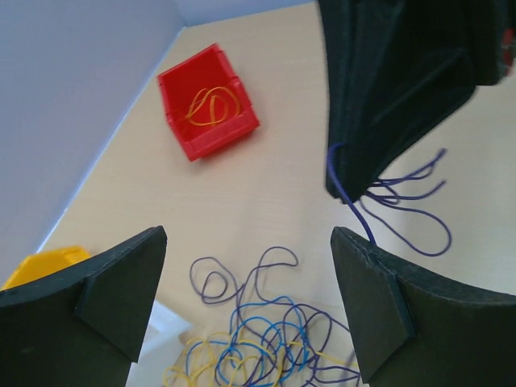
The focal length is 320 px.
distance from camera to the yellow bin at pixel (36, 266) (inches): 16
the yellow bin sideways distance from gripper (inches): left: 11
